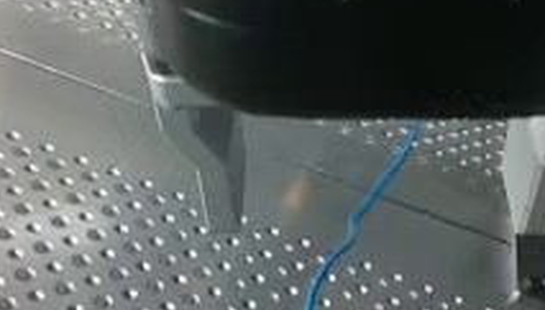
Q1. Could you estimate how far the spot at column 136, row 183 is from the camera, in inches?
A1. 18.3 inches.

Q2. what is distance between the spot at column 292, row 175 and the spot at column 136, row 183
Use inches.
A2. 4.1 inches.

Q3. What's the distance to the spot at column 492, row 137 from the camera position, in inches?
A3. 24.1 inches.

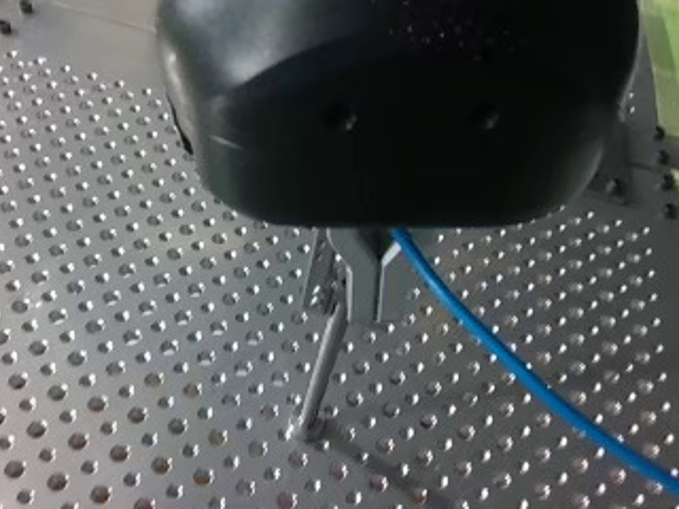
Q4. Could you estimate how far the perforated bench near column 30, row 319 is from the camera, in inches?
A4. 13.0 inches.

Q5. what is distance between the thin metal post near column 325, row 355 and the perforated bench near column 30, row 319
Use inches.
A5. 6.6 inches.

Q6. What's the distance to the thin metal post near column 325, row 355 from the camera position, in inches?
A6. 10.4 inches.

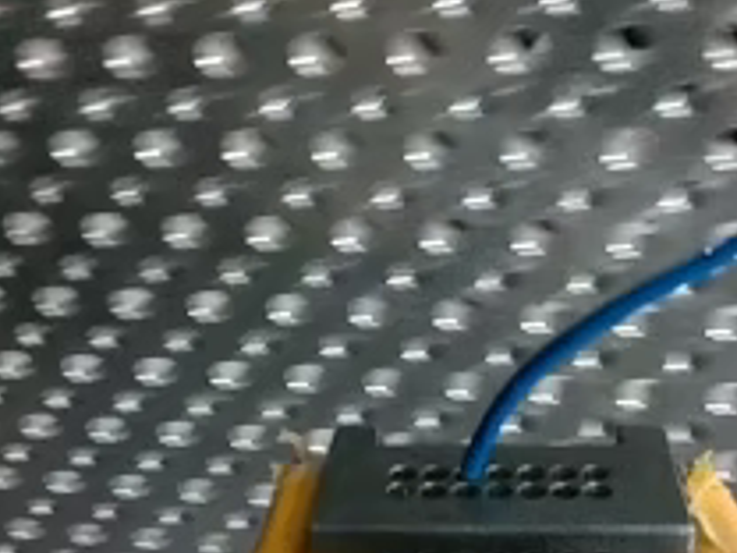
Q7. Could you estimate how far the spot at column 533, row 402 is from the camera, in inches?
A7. 9.6 inches.

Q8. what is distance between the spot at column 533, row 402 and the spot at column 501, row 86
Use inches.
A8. 3.0 inches.

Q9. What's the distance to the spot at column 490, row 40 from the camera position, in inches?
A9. 8.0 inches.

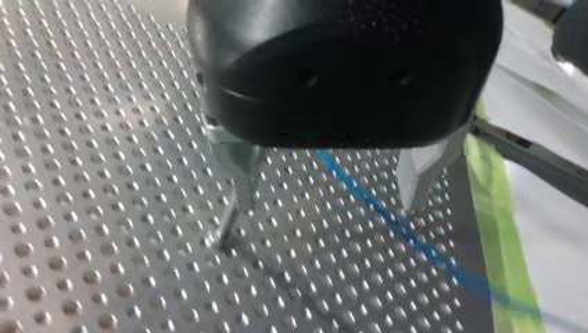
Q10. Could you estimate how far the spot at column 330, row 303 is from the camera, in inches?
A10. 11.6 inches.

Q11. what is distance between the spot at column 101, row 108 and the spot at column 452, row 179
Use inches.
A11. 13.5 inches.

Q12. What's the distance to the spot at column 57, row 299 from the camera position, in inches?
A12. 9.1 inches.

